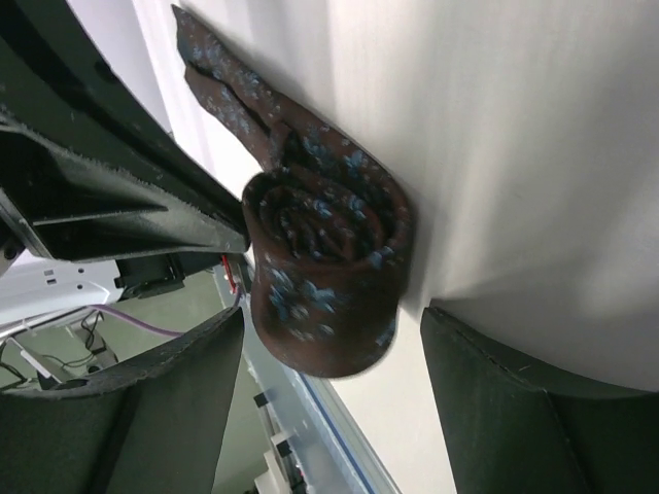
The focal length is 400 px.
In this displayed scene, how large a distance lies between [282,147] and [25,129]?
9.6cm

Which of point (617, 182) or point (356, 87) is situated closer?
point (617, 182)

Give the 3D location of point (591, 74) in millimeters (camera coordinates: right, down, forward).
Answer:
(53, -29, 82)

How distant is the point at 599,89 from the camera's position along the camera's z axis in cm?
8.1

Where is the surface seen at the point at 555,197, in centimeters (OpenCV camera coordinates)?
(5.6, -0.6, 9.8)

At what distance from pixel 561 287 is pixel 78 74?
0.165m

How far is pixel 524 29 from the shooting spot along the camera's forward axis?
0.297ft

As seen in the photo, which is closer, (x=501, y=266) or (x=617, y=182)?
(x=617, y=182)

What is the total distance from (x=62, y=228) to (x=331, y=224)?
11.3 centimetres

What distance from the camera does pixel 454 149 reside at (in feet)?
0.405

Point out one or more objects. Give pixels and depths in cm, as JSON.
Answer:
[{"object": "roll", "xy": [330, 257], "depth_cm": 14.1}]

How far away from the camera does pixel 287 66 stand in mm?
204

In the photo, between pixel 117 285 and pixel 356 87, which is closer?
pixel 356 87

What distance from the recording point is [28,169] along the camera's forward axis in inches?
5.95

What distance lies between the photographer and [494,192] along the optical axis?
11.6 centimetres

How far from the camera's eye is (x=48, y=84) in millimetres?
135

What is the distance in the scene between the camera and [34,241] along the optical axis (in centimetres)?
16.8

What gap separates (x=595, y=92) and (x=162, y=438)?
4.49 inches
